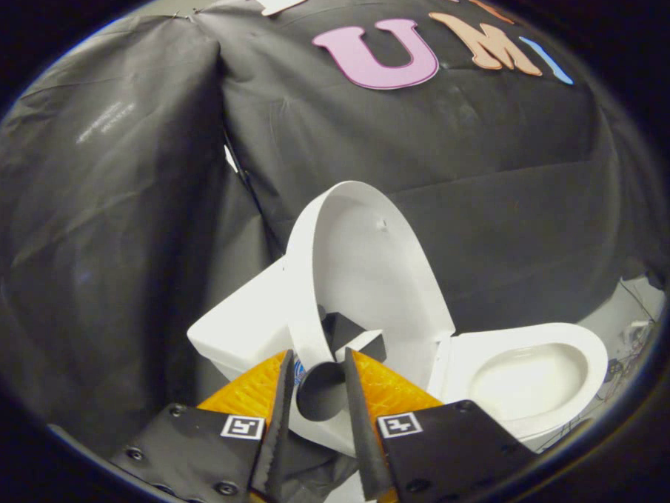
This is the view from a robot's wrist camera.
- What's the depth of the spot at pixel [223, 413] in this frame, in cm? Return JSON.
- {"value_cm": 6.2}
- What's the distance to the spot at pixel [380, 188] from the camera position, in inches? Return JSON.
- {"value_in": 22.8}
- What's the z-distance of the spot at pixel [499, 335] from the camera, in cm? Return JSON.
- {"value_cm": 33.0}
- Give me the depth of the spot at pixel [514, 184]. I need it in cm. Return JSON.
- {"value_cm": 50.0}
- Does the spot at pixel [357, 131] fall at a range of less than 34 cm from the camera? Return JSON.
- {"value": false}
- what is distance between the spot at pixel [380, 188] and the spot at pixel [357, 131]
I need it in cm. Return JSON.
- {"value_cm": 17.6}
